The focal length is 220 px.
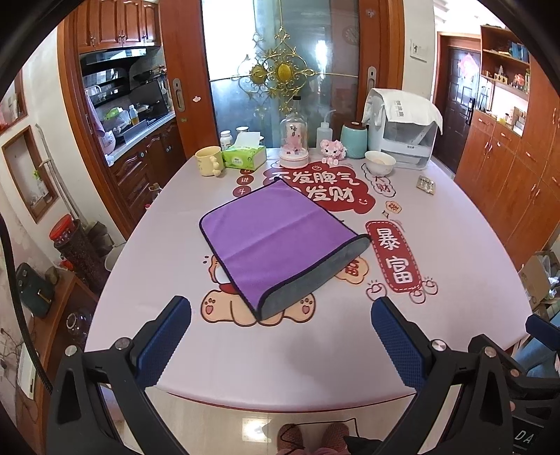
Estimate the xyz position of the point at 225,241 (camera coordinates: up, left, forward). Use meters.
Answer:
(-0.010, 0.121, 0.484)

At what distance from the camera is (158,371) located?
0.07m

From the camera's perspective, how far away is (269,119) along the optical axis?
82.5cm

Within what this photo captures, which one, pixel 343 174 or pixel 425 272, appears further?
pixel 343 174

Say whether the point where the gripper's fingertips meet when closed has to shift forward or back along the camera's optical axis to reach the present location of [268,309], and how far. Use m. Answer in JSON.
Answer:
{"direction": "forward", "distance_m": 0.221}

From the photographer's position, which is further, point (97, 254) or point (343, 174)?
point (97, 254)

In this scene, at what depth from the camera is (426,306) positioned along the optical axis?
0.34 metres

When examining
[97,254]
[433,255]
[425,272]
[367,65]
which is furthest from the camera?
[97,254]

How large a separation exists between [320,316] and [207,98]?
34.82 inches

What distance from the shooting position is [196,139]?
0.87 m

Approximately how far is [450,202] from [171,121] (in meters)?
2.33

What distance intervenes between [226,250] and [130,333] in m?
0.28

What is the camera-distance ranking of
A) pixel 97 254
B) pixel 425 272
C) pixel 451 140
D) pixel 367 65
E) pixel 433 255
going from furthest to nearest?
pixel 451 140 > pixel 97 254 > pixel 367 65 > pixel 433 255 > pixel 425 272

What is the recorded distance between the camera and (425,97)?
631mm

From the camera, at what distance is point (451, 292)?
0.35 meters

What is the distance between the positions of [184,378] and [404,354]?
0.35 m

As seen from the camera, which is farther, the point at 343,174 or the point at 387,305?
the point at 343,174

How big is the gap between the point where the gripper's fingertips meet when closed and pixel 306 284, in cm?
26.4

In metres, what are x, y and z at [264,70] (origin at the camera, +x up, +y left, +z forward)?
(0.666, 0.057, 0.670)

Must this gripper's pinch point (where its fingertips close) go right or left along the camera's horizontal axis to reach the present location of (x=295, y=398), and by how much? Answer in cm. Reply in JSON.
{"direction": "right", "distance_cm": 2.5}

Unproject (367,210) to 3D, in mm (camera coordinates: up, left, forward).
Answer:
(75, -243, 552)

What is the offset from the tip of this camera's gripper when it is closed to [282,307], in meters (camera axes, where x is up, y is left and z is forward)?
(-0.087, -0.007, 0.231)

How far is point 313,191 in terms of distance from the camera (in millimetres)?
622

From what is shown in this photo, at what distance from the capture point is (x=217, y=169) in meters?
0.68

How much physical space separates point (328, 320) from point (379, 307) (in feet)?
0.89

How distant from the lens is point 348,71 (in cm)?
64.3

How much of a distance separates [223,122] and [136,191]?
1052mm
